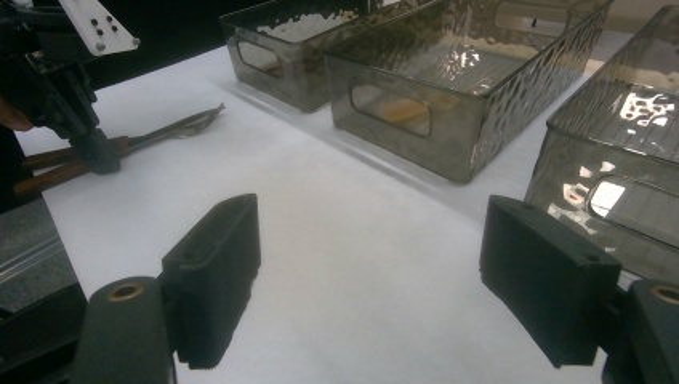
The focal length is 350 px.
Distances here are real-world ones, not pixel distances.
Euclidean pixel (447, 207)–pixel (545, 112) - 0.170m
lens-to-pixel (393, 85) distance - 0.264m
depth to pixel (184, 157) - 0.338m
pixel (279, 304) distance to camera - 0.211m
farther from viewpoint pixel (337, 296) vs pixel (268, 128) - Pixel (268, 128)
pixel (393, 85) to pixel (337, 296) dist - 0.159m
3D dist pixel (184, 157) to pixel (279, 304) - 0.198m
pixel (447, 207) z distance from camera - 0.259m
